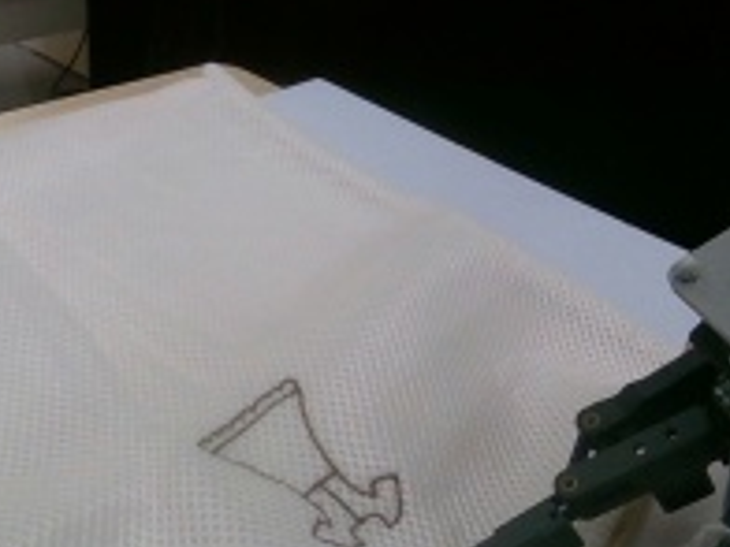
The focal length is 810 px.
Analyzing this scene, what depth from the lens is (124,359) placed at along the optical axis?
318mm

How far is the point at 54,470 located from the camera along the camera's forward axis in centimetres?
26.4

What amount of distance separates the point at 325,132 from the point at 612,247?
184 mm

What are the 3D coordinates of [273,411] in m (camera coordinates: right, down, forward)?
(-0.035, 0.053, 0.305)

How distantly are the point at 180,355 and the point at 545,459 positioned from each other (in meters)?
0.15

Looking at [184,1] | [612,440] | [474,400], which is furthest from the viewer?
[184,1]

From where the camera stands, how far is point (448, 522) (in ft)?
0.92

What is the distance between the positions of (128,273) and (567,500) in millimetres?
216

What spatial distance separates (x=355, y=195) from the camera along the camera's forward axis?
1.498ft

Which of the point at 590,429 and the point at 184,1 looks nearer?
the point at 590,429

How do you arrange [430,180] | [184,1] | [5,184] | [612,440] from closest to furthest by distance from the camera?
[612,440]
[5,184]
[430,180]
[184,1]

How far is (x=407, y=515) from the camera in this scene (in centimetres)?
27.9

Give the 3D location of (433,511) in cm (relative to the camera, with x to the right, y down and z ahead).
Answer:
(2.3, 8.3, 28.3)

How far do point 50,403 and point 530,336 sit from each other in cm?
20.9

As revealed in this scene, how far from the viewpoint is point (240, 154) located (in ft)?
1.55

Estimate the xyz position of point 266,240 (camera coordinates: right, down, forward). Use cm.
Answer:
(-5.1, -1.7, 40.8)

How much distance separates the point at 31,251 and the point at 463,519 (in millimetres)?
228

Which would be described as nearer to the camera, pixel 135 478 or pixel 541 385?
pixel 135 478

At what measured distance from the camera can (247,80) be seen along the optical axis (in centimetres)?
57.3

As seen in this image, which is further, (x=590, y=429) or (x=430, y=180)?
(x=430, y=180)

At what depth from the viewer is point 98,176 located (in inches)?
16.77

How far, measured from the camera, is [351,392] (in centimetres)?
32.1
